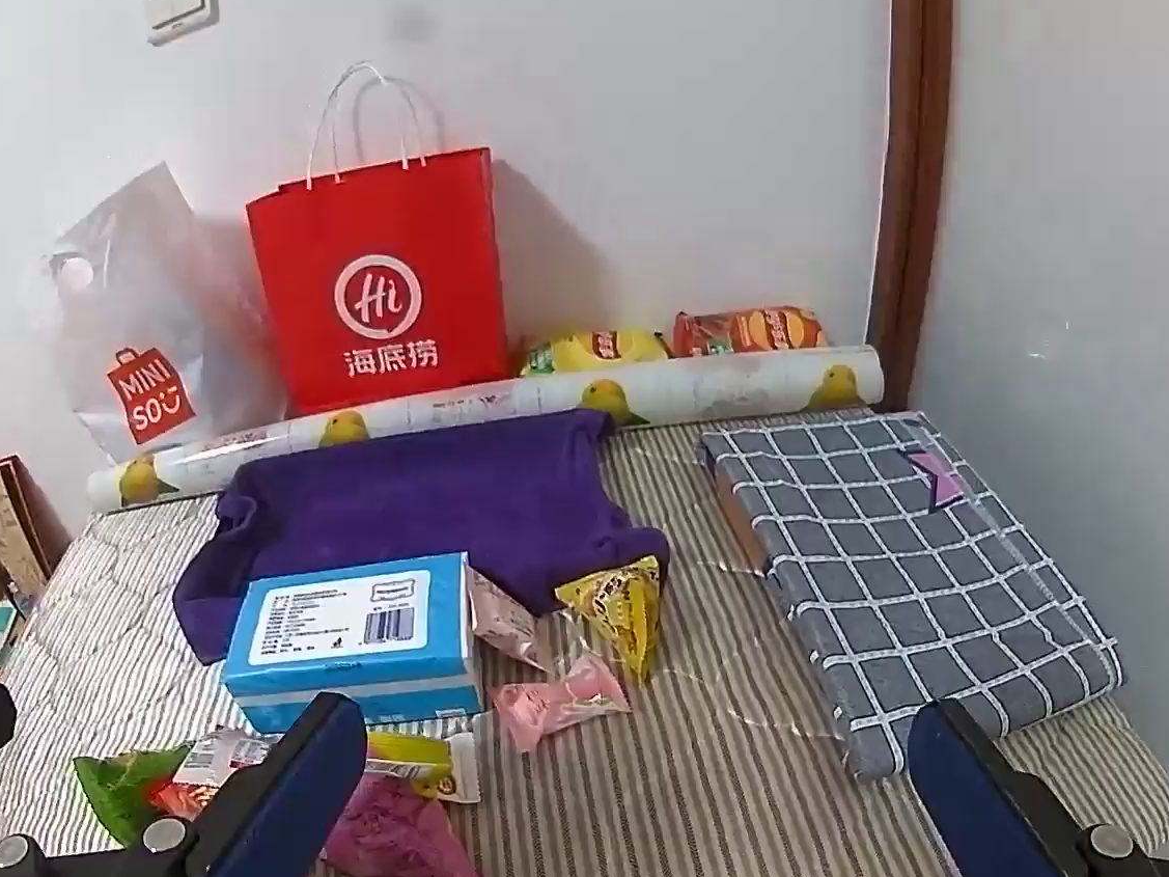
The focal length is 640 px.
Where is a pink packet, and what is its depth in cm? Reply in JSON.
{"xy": [530, 707], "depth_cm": 34.7}
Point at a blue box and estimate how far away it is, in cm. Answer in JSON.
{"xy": [380, 636], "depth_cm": 33.5}
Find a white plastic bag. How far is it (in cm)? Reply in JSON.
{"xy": [156, 332], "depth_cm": 45.9}
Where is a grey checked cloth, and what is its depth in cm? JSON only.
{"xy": [911, 599], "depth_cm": 40.2}
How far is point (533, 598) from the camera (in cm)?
42.2
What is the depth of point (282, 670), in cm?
31.4
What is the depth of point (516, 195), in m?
0.604
